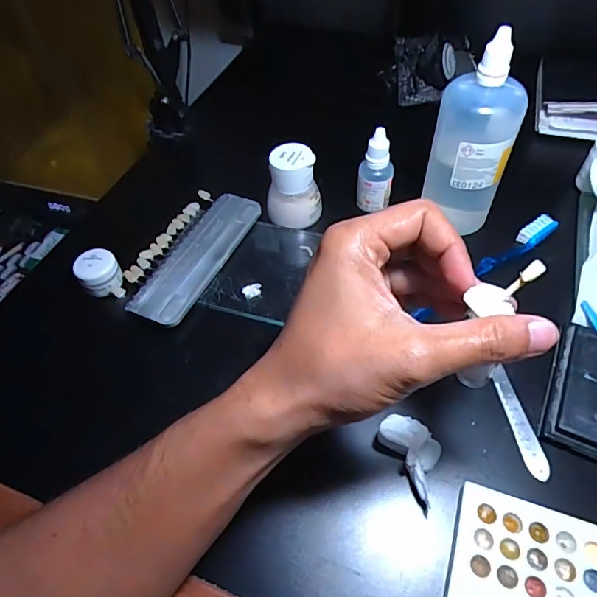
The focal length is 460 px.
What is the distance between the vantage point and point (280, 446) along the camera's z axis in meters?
0.210

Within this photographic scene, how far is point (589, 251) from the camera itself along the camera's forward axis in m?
0.369

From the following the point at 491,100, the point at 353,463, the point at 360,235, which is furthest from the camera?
the point at 491,100

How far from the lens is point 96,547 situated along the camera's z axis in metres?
0.197

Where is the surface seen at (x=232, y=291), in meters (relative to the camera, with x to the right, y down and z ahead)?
(-0.054, -0.006, 0.371)

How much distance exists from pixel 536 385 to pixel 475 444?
0.066 meters

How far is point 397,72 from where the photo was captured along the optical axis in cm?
53.0

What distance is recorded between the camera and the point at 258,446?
0.206 meters

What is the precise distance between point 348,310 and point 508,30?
23.1 cm

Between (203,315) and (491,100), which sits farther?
(203,315)

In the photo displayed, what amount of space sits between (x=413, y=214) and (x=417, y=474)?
154mm

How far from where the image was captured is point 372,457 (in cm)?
29.3

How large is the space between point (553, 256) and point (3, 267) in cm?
69.0

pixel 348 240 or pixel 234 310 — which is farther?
pixel 234 310

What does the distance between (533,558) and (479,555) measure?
0.092 ft

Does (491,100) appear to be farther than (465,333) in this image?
Yes

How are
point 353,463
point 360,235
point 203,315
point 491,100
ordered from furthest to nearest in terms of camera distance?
point 203,315 → point 491,100 → point 353,463 → point 360,235

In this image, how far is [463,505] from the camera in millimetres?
264

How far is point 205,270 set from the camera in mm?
378

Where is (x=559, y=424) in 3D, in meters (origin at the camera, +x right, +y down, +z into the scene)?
(0.164, 0.079, 0.286)

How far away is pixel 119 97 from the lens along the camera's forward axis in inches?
25.12

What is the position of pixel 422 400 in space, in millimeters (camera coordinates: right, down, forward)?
(84, 69, 310)

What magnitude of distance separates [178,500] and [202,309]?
18.9 cm
